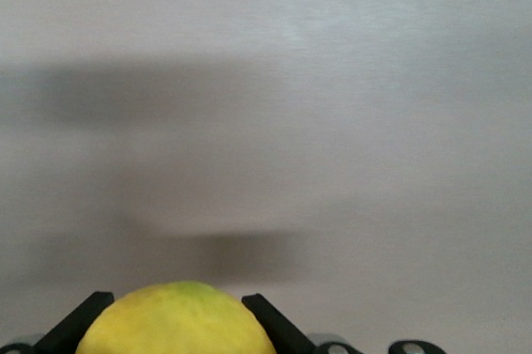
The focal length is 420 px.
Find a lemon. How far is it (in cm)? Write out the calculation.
Position in the image: (175, 343)
Opposite edges: (79, 343), (271, 343)
Size in the image = 271 - 79 = 192 px
Actual size: about 5.3 cm
Depth = focal length * actual size / size in the image = 420 * 5.3 / 192 = 11.6 cm
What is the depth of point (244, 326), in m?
0.118
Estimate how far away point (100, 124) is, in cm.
19.1
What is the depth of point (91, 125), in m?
0.192
